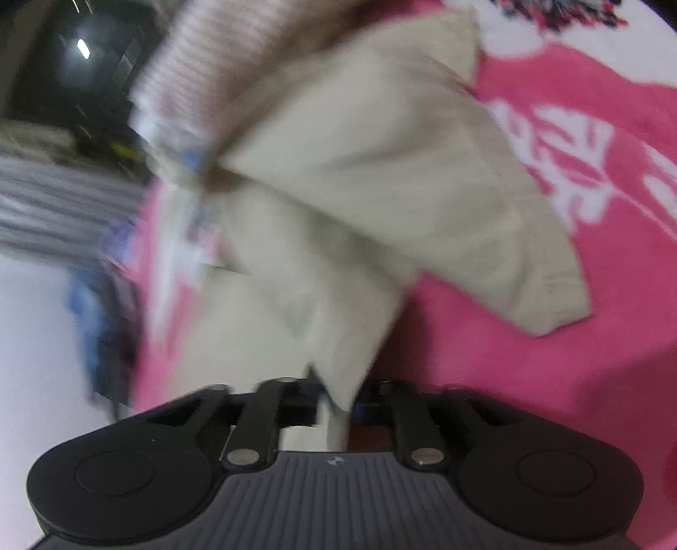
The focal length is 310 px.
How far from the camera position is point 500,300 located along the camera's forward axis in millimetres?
114

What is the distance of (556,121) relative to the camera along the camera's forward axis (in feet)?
0.350

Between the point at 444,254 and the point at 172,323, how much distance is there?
0.411m

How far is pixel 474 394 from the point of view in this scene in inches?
3.21

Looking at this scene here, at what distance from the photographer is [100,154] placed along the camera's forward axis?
218.9cm

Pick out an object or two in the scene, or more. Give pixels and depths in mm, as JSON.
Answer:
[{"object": "pink knitted sleeve", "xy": [190, 71], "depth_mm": 255}, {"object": "pink blanket", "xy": [571, 360], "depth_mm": 94}]

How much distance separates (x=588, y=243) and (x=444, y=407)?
0.089 metres

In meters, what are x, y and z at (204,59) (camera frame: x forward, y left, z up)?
(0.241, 0.136, 0.239)

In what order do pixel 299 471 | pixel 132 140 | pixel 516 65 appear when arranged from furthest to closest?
pixel 132 140
pixel 516 65
pixel 299 471

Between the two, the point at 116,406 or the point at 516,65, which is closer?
the point at 516,65

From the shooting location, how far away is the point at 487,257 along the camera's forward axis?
114 mm

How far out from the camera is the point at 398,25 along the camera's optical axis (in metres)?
0.182

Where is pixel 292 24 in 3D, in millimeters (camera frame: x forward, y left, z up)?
(211, 40, 243)

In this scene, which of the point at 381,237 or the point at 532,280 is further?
the point at 381,237

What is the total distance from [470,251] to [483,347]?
4.1 cm

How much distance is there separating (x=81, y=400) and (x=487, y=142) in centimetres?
169.9

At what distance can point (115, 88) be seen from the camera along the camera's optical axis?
2007mm

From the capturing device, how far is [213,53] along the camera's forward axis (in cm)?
23.5
